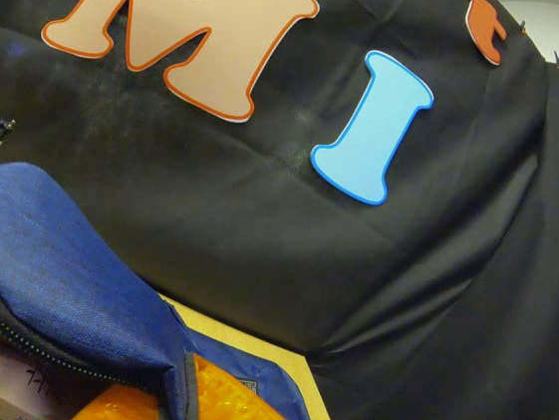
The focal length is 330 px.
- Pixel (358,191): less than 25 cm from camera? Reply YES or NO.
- NO
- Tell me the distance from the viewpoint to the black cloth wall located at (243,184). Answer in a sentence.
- The black cloth wall located at (243,184) lies at roughly 49.3 cm from the camera.
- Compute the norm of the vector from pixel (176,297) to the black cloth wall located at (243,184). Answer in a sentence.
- Between pixel (176,297) and the black cloth wall located at (243,184), the distance is 25.9 cm.
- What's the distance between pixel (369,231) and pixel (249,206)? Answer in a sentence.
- As the crow flies, pixel (369,231) to pixel (249,206) is 22.8 cm.
